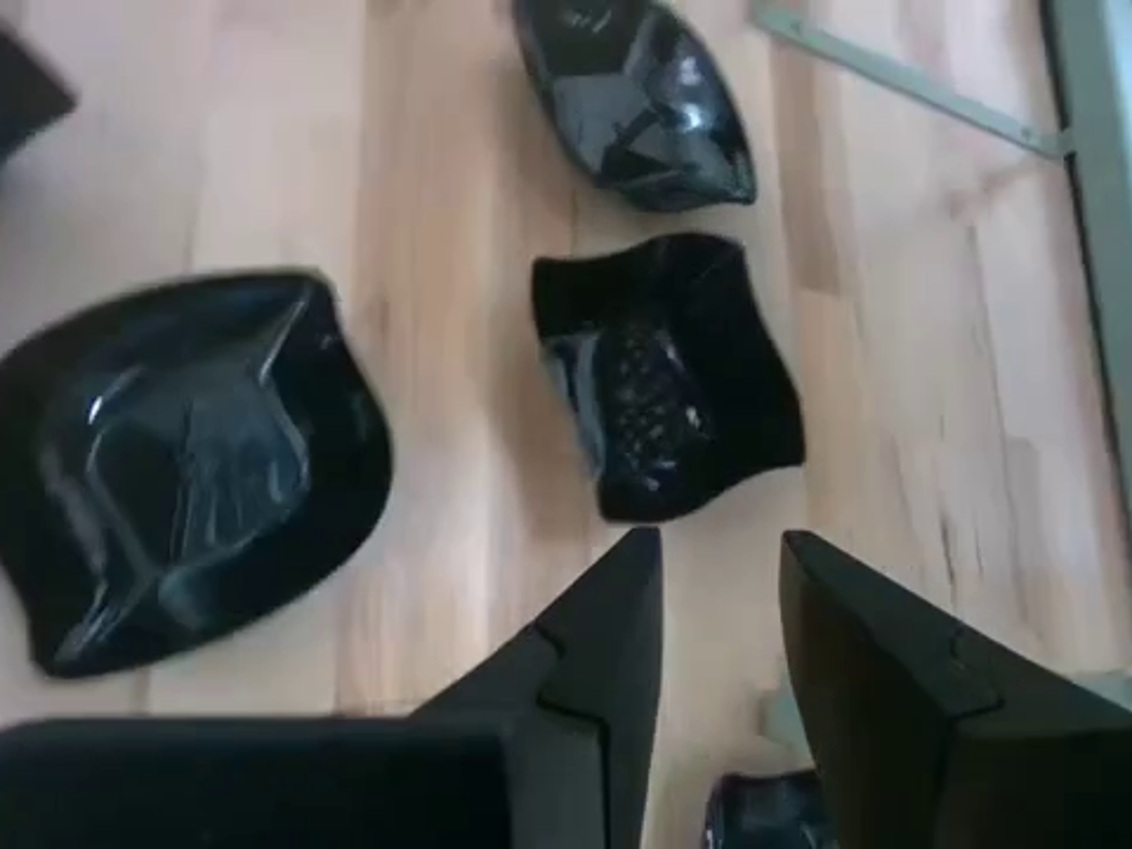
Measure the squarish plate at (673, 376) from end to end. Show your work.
Physical size ≈ 8.7 cm
Endpoints: (622, 250), (716, 499)
Apparent size = √((716 − 622)² + (499 − 250)²) = 266 px
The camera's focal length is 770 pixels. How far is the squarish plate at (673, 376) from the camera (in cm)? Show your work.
Distance = focal length × physical size ÷ apparent size = 770 × 8.7 ÷ 266 = 25.2 cm
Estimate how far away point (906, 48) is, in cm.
40.7
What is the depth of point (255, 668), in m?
0.203
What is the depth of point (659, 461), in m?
0.244
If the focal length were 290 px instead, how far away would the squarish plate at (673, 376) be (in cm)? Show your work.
Distance = focal length × physical size ÷ apparent size = 290 × 8.7 ÷ 266 = 9.5 cm
